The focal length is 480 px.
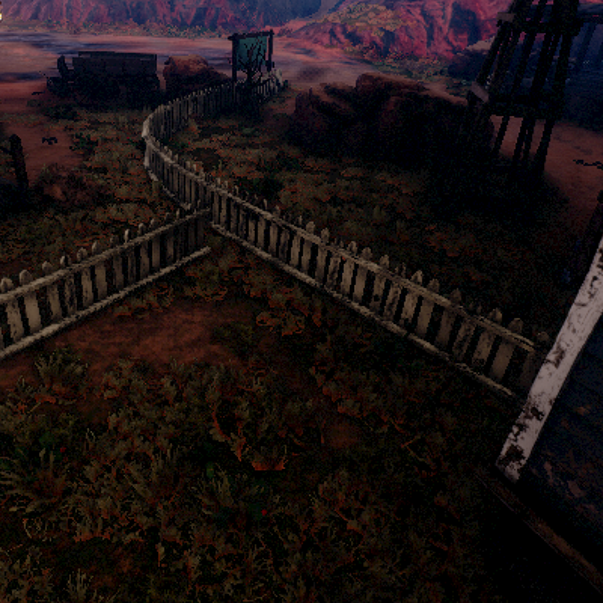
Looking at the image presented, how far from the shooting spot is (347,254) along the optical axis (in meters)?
6.84

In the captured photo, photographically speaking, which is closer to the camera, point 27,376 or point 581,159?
point 27,376

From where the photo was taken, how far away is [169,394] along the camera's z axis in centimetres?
536

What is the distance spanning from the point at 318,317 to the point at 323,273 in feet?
2.43

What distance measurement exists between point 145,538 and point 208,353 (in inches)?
93.6

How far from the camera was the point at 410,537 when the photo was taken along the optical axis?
14.7ft

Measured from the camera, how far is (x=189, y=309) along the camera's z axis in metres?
6.81

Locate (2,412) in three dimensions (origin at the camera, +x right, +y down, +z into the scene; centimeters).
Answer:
(-312, 114, 481)

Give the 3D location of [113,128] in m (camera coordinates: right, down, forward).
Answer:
(-5.52, -5.07, 13.13)

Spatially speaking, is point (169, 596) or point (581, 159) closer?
point (169, 596)

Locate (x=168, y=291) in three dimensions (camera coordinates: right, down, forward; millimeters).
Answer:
(-2041, -165, 7116)

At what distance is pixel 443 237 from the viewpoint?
975 centimetres

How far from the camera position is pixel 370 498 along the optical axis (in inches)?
184

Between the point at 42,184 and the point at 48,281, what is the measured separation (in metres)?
4.21

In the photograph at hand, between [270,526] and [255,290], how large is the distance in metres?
3.60

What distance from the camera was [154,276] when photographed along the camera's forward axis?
711 cm

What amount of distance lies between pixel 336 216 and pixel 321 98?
4.80 meters

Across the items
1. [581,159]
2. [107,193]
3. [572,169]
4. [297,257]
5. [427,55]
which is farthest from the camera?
[427,55]

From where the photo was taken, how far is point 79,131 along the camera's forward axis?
12.8 metres

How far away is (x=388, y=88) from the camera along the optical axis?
1266 centimetres

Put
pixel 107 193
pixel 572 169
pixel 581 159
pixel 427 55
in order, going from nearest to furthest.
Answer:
pixel 107 193 → pixel 572 169 → pixel 581 159 → pixel 427 55

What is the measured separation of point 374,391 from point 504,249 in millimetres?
5047
